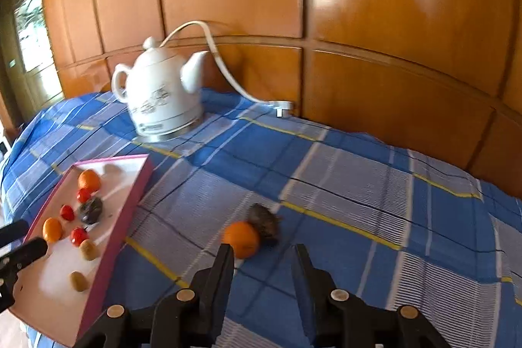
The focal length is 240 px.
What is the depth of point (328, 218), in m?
0.284
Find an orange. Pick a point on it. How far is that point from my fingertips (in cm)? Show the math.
Where the fingertips would meet: pixel (264, 252), depth ≈ 12.9 cm
Orange: pixel (240, 235), depth ≈ 23.1 cm
Ahead = object depth - fingertip depth = 23.1 - 12.9 = 10.2 cm
Right of the fingertips ≈ -2.3 cm
Down from the fingertips ≈ 1.2 cm
Straight-line distance = √(ahead² + right² + down²) = √(10.2² + (-2.3)² + 1.2²) = 10.5 cm
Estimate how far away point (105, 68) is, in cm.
68.7
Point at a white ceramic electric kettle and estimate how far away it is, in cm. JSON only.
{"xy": [161, 93], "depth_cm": 36.4}
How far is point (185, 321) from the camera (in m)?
0.066
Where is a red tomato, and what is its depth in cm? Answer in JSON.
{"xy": [78, 235], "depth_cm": 23.4}
